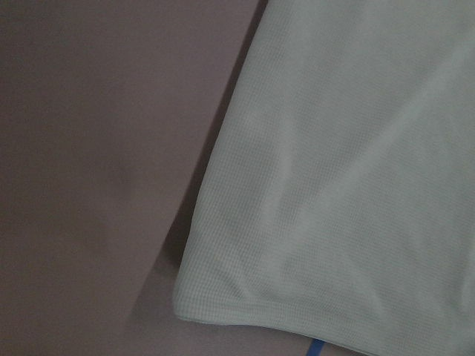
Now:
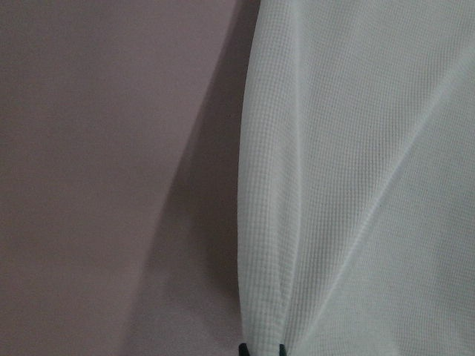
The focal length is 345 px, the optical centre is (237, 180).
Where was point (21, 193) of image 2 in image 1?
[56, 176]
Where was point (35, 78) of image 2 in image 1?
[71, 71]
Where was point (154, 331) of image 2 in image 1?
[171, 302]
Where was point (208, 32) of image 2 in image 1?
[228, 35]
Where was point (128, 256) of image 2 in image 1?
[151, 236]
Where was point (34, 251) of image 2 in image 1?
[67, 229]
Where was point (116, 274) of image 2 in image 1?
[139, 252]
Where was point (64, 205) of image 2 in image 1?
[95, 188]
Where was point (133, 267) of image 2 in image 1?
[155, 246]
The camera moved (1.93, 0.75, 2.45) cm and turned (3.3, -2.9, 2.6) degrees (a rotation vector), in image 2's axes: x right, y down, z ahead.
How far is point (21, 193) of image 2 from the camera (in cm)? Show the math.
In image 1: (56, 176)
Lens distortion: small
With the camera's turn undone = (56, 176) rotated by (-3.3, 2.9, -2.6) degrees = (78, 203)
Disparity in x = 78 − 21 = 57 px
Pixels from centre = 78 − 237 = -159 px
Depth = (focal length × move right − pixels from centre × move ahead) / disparity = (345 × 1.93 − (-159) × 2.45) / 57 = (665.85 − (-389.55)) / 57 = 1055.4 / 57 = 18.5 cm
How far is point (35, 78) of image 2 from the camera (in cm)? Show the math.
In image 1: (71, 71)
Lens distortion: small
With the camera's turn undone = (71, 71) rotated by (-3.3, 2.9, -2.6) degrees = (90, 102)
Disparity in x = 90 − 35 = 55 px
Pixels from centre = 90 − 237 = -147 px
Depth = (focal length × move right − pixels from centre × move ahead) / disparity = (345 × 1.93 − (-147) × 2.45) / 55 = (665.85 − (-360.15)) / 55 = 1026 / 55 = 18.7 cm
